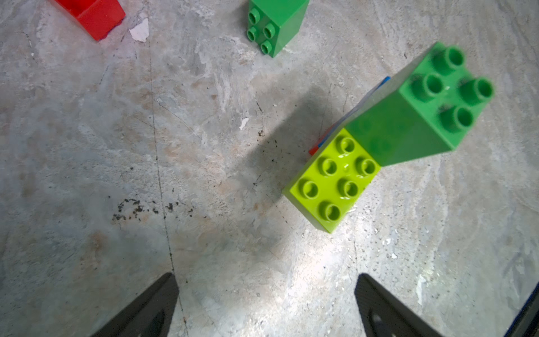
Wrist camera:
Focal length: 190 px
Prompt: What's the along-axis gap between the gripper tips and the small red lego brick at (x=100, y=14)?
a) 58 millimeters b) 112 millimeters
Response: b)

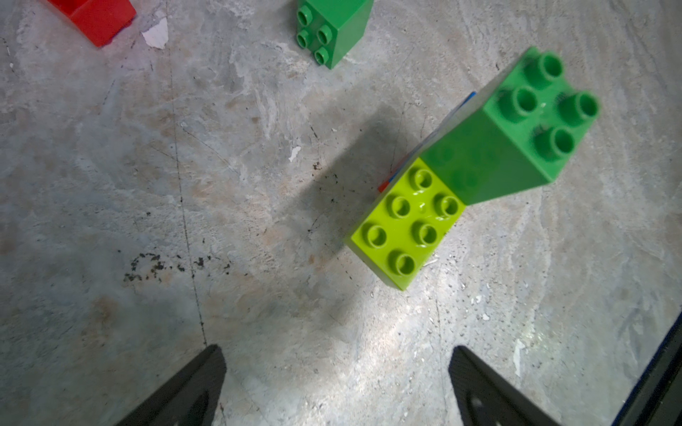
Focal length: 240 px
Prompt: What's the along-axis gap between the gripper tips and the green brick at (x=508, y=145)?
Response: 13 millimeters

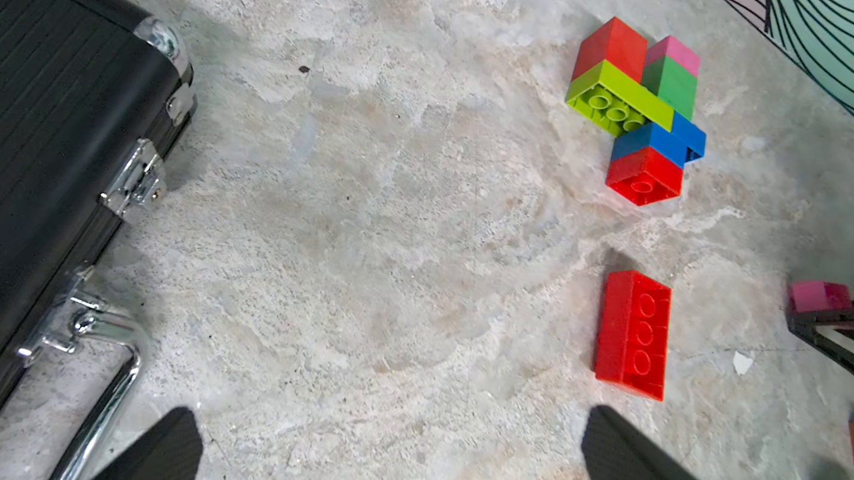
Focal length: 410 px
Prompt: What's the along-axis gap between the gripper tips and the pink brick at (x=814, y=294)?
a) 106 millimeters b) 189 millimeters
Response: b)

